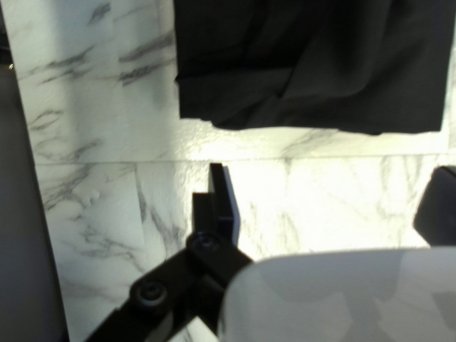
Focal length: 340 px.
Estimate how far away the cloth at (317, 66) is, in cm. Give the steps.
True span: about 22.6 cm
Endpoints: (178, 66), (447, 66)
Apparent span = 447 - 178 = 269 px
Distance from the camera = focal length * true span / apparent span = 340 * 22.6 / 269 = 28.6 cm
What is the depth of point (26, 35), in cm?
41.9
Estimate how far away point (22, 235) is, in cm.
48.7
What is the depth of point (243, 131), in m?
0.349
